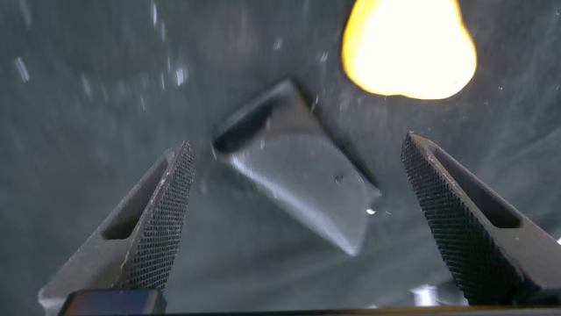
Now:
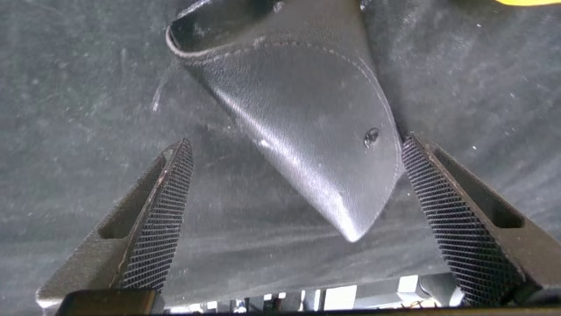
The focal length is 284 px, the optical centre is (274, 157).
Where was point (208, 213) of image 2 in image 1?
[243, 259]
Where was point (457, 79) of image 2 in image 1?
[385, 128]
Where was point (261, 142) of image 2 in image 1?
[274, 197]
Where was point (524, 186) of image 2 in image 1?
hidden
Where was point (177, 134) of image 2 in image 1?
[217, 204]
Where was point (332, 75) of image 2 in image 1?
[304, 149]
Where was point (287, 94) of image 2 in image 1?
[283, 165]
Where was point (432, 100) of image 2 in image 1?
[375, 144]
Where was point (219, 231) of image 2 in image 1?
[253, 273]
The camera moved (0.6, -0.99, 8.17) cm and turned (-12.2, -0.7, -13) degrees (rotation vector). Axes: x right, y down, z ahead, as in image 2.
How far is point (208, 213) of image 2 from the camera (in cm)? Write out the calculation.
In image 1: (243, 259)
Lens distortion: small
With the camera's turn undone = (243, 259) rotated by (12.2, 0.7, 13) degrees = (233, 187)
Disparity in y = 187 − 213 = -26 px
Pixels from centre = 187 − 157 = 30 px
Depth = (focal length × move down − pixels from centre × move ahead) / disparity = (284 × (-0.99) − 30 × 8.17) / (-26) = (-281.16 − 245.1) / (-26) = -526.26 / (-26) = 20.2 cm
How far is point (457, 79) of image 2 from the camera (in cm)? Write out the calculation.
In image 1: (385, 128)
Lens distortion: small
With the camera's turn undone = (385, 128) rotated by (12.2, 0.7, 13) degrees = (404, 93)
Disparity in x = 404 − 457 = -53 px
Pixels from centre = 404 − 274 = 130 px
Depth = (focal length × move right − pixels from centre × move ahead) / disparity = (284 × 0.6 − 130 × 8.17) / (-53) = (170.4 − 1062.1) / (-53) = -891.7 / (-53) = 16.8 cm
